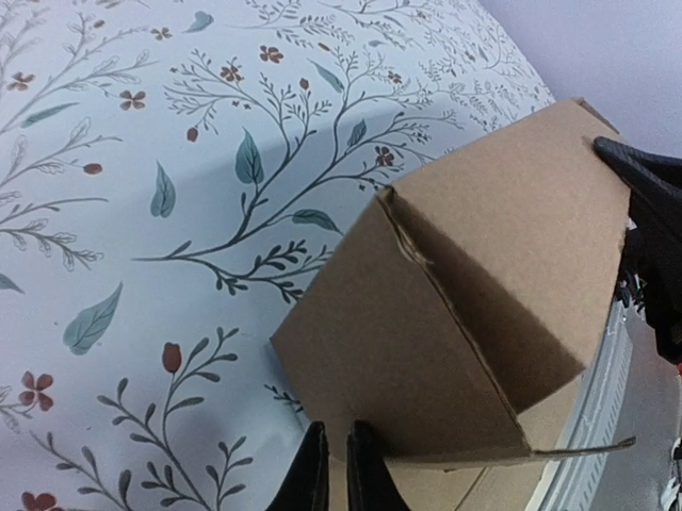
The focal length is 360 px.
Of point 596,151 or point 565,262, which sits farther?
point 596,151

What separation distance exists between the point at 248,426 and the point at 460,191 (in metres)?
0.115

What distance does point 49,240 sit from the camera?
0.109 meters

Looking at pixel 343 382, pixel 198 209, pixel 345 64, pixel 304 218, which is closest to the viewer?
pixel 343 382

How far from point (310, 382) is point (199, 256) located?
6.7 cm

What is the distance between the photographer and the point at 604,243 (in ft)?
0.239

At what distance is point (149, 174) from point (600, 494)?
439mm

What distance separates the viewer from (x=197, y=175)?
15.1cm

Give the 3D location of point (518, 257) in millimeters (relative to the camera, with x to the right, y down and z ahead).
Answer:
(33, 1, 61)

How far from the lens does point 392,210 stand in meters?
0.066

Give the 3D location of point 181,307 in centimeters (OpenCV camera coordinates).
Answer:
(-6.0, 2.2, 13.0)

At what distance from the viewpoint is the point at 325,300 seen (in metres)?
0.093

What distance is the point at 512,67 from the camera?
0.446 meters

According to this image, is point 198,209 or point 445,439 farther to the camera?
point 198,209

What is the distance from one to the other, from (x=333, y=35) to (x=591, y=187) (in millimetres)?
221

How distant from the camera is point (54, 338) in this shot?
3.94 inches

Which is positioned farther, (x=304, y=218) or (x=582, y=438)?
(x=582, y=438)

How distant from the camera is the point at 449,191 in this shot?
0.222ft

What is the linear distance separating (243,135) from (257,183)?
0.091ft

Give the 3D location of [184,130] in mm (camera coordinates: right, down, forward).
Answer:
(-72, -56, 154)

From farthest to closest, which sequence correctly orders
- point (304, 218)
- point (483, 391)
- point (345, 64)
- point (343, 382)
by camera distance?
point (345, 64), point (304, 218), point (343, 382), point (483, 391)

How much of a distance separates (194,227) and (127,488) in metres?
0.106

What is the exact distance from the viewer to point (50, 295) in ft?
0.340
